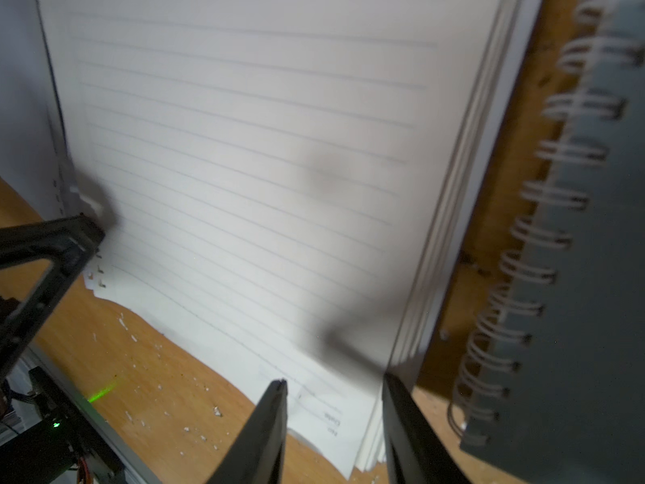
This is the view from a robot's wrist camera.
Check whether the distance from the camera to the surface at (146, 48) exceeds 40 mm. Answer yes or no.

Yes

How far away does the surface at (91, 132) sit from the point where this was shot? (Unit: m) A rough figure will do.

The surface at (91, 132) sits about 0.13 m away.

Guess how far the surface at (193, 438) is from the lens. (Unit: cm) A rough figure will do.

20 cm or so.

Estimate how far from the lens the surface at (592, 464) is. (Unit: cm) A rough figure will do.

The surface at (592, 464) sits about 7 cm away.

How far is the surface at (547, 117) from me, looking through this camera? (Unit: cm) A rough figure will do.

Maybe 6 cm.

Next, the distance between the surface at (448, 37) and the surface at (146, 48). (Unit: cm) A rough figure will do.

approx 11 cm

